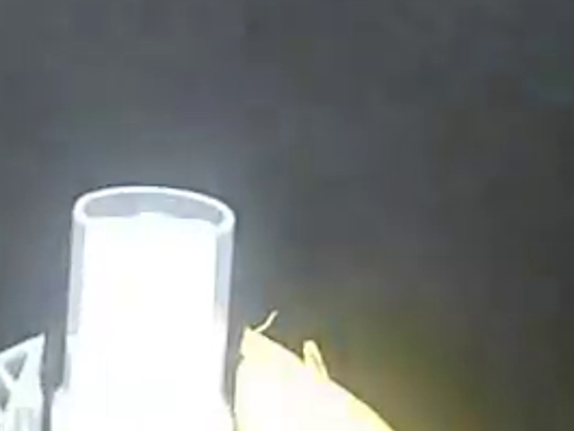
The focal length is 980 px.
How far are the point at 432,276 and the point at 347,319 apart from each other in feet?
0.053

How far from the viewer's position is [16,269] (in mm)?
156

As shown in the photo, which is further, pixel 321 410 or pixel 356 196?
pixel 356 196

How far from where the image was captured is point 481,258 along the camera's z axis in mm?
170

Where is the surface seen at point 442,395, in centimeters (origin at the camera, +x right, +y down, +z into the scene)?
(2.6, 3.0, 17.0)

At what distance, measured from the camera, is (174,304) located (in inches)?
4.61

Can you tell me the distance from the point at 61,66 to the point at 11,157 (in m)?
0.017

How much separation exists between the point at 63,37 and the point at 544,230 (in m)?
0.086

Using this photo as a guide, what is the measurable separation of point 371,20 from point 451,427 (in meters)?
0.070

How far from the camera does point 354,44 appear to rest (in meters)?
0.165

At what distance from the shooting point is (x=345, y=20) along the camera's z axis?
0.165m

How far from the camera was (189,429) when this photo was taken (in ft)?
0.387

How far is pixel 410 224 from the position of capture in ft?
0.551

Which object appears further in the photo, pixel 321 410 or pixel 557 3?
pixel 557 3

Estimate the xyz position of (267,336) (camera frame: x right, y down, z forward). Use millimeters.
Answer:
(-3, 20, 164)

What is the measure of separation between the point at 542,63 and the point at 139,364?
0.092m

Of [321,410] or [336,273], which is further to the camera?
[336,273]

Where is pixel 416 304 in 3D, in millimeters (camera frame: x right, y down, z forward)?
(22, 15, 169)

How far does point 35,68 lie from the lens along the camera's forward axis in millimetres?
156

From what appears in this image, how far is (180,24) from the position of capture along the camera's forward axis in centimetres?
16.0
